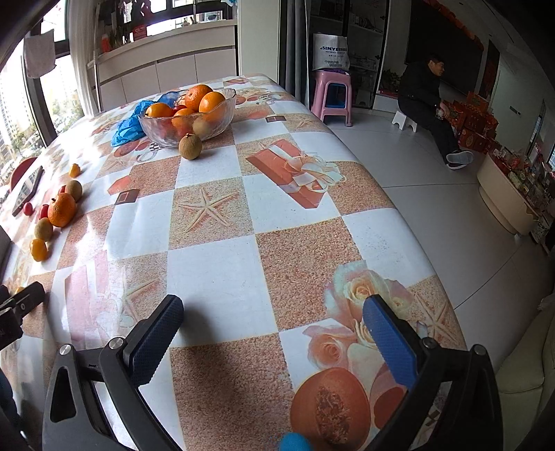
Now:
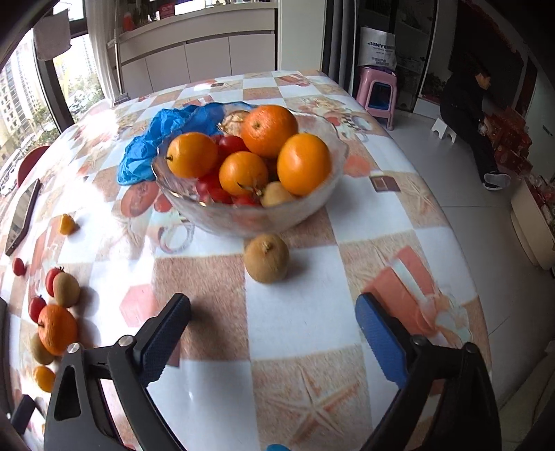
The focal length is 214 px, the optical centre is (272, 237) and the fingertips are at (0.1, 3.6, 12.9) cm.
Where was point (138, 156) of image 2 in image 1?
[127, 126]
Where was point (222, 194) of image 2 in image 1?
[173, 129]
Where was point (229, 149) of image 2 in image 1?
[177, 109]
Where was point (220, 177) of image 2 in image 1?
[172, 120]
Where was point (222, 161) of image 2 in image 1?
[173, 114]
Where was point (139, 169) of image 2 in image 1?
[127, 134]
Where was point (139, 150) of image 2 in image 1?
[128, 123]
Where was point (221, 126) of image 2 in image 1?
[175, 103]
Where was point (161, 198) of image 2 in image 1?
[140, 145]
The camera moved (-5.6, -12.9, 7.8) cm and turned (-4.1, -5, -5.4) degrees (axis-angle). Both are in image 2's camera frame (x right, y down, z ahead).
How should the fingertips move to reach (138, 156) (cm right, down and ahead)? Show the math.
Same point in image 1: (127, 126)
Lens distortion: too large to triangulate
Estimated depth ≈ 16.4 cm
Right of the camera ≈ -12.7 cm
Down from the camera ≈ -7.7 cm
Offset = (right, down, depth) − fingertips = (-12.7, -7.7, 16.4) − (0.1, 3.6, 12.9) = (-12.8, -11.3, 3.5) cm
If I closed now, would that point be between the fingertips? no
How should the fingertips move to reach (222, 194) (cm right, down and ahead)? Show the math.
Same point in image 1: (173, 129)
Lens distortion: too large to triangulate
Estimated depth ≈ 13.9 cm
Right of the camera ≈ -3.4 cm
Down from the camera ≈ -2.9 cm
Offset = (right, down, depth) − fingertips = (-3.4, -2.9, 13.9) − (0.1, 3.6, 12.9) = (-3.5, -6.5, 1.0) cm
If I closed now, would that point be between the fingertips? no
